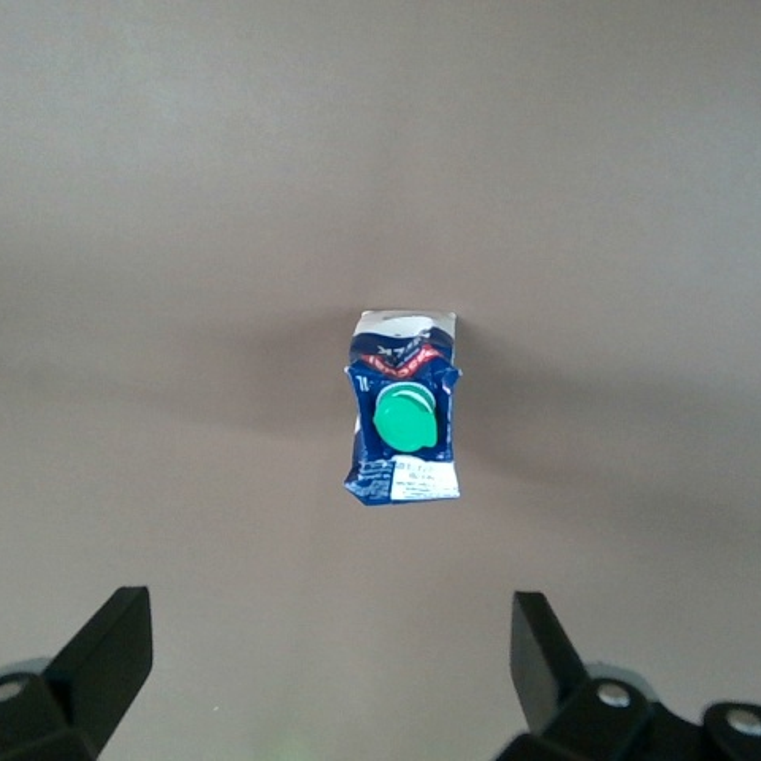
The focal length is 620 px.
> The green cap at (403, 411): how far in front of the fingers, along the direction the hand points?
Approx. 149 mm.
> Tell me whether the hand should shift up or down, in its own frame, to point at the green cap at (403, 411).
Move the gripper up.
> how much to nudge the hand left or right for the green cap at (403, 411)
About 25 mm right.
